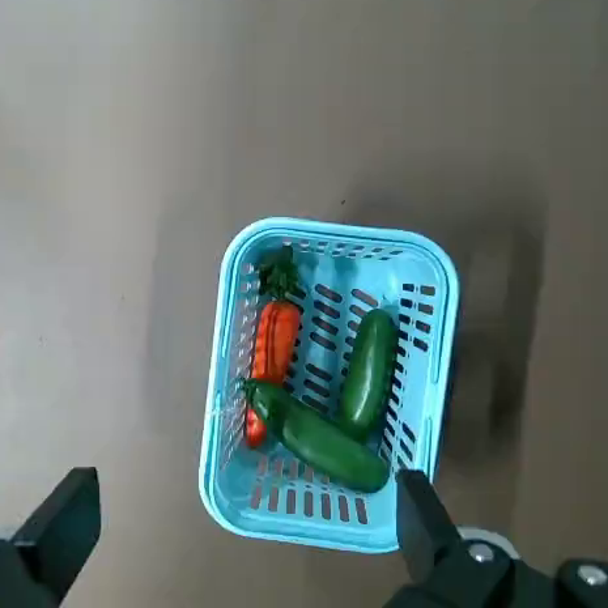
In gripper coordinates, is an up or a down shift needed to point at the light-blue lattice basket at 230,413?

down

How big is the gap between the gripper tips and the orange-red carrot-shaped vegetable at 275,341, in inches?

approx. 15.1 in

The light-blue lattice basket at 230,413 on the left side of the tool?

yes

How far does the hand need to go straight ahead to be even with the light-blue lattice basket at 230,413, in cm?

approx. 32.2 cm

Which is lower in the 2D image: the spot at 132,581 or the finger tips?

the spot at 132,581

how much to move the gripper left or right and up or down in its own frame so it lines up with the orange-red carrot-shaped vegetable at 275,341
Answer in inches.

right by 0.1 in, down by 1.5 in

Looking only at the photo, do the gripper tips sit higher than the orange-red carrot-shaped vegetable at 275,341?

no

